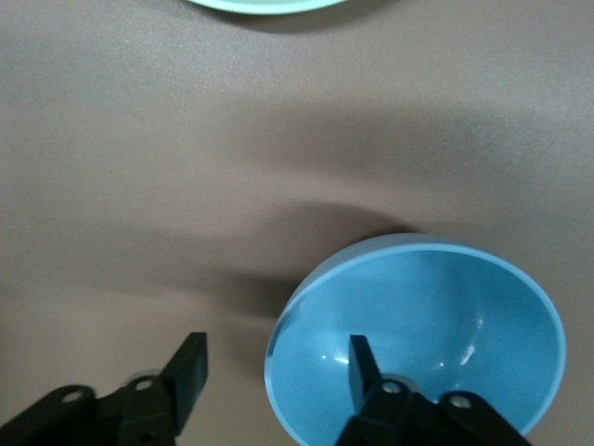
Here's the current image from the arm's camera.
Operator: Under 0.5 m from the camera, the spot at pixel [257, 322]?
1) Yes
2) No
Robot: 1) Yes
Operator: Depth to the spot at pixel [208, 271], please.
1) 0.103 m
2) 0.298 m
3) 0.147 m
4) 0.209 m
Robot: 4) 0.209 m
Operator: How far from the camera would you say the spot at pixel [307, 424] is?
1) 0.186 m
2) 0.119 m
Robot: 1) 0.186 m
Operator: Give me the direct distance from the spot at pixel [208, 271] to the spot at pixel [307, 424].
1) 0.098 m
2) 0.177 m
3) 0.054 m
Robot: 1) 0.098 m
